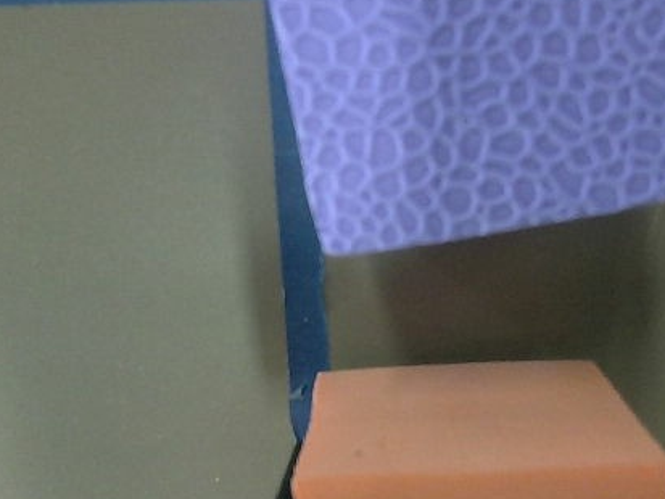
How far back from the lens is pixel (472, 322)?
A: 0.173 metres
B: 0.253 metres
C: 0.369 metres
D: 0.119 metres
A
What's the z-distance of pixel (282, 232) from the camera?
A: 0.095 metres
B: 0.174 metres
B
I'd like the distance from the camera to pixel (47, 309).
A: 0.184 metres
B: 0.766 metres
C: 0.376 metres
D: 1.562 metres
A
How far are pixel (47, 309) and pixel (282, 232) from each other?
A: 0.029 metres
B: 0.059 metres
B
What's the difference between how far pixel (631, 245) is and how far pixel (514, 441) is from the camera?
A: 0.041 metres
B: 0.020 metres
A
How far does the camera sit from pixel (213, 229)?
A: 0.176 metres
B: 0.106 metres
A
